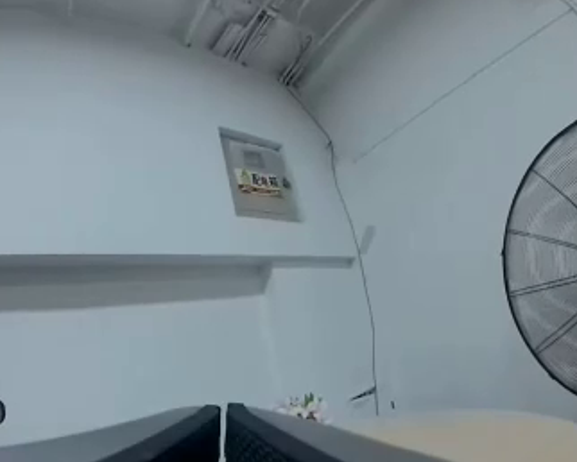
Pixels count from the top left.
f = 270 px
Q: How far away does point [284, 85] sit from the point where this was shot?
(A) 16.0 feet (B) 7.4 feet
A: B
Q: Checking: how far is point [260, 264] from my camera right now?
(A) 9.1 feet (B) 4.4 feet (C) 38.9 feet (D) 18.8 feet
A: B
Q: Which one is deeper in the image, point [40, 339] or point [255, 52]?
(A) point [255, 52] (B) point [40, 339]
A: A
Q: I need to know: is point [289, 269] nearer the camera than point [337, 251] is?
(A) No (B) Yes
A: B
